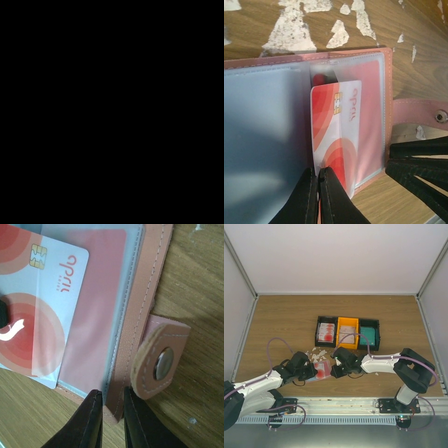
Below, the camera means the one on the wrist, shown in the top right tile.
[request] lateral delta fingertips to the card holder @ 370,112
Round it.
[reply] 4 centimeters to the right
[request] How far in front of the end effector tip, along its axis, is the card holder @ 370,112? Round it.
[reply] around 5 centimeters
